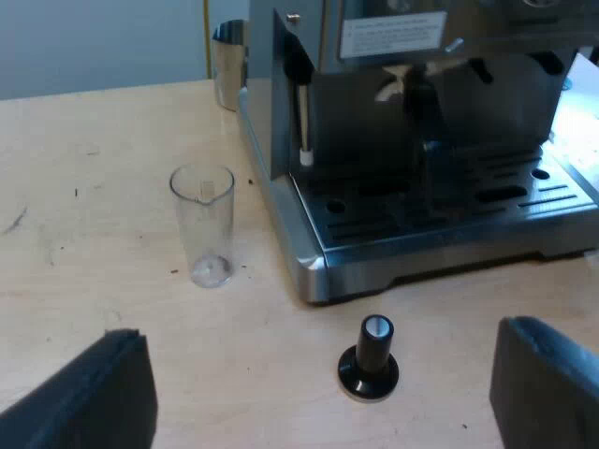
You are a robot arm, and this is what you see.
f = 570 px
For this image, determine the depth of the black-knobbed tamper at 370,360.
~435 millimeters
dist the pale wall at 94,43 to the black-knobbed tamper at 370,360?
~837 millimeters
How much distance separates the camera from the spot at 313,220?
~516 millimeters
Estimate the camera's range to the metal jug at 227,61.
~678 millimeters
Depth estimate for the pale wall at 94,43, please.
~1008 millimeters
